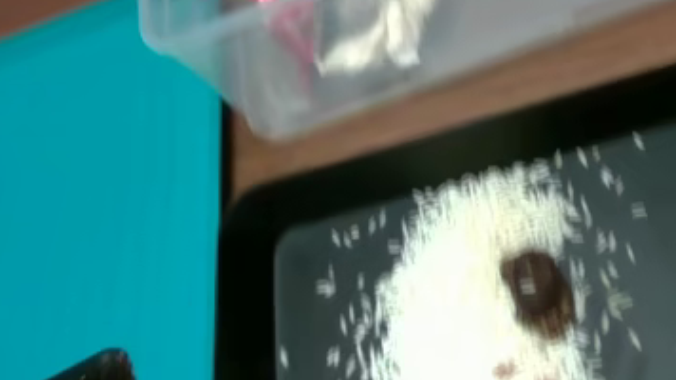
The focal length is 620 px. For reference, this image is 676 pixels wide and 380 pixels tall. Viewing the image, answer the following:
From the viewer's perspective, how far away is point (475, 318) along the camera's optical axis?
28.9cm

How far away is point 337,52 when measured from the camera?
13.42 inches

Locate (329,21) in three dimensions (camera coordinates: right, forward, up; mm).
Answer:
(-4, 316, 86)

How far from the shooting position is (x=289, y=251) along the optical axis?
353 millimetres

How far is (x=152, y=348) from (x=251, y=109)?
0.474 ft

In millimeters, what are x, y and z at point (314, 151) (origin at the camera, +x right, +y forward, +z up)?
(-13, 384, 24)

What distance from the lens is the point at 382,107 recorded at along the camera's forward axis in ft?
1.242

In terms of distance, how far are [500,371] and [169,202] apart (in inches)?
9.24

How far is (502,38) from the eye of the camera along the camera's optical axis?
1.154 ft

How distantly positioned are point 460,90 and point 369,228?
10.1 cm

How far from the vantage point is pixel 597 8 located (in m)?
0.337

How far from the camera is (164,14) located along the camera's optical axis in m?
0.344

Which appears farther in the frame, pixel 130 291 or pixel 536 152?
pixel 130 291

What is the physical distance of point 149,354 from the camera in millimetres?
359

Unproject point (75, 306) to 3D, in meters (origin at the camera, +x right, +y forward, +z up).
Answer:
(-0.154, 0.398, -0.069)

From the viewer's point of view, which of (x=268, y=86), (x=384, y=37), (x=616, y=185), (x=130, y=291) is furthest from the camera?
(x=130, y=291)

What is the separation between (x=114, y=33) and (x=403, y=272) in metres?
0.341

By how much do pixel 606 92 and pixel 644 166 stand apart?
43 millimetres

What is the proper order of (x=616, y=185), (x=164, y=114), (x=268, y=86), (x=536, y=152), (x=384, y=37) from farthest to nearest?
1. (x=164, y=114)
2. (x=268, y=86)
3. (x=384, y=37)
4. (x=536, y=152)
5. (x=616, y=185)

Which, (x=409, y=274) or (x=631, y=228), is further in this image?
(x=409, y=274)

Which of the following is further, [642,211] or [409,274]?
[409,274]

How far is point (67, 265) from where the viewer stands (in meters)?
0.417

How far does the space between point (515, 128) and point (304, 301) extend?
0.142 meters
